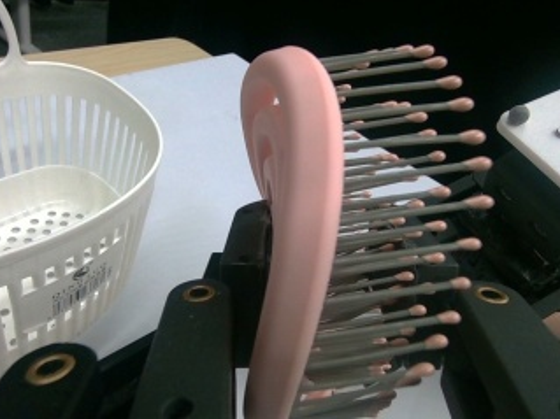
1. How long would a straight line from pixel (174, 35) to the brush located at (294, 216) be?
65.4 inches
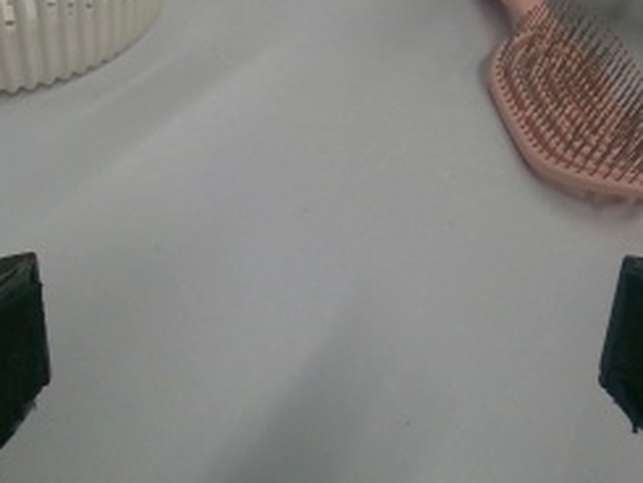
2. How long would a straight line from pixel (213, 108) to the brush located at (589, 106) be?
7.3 inches
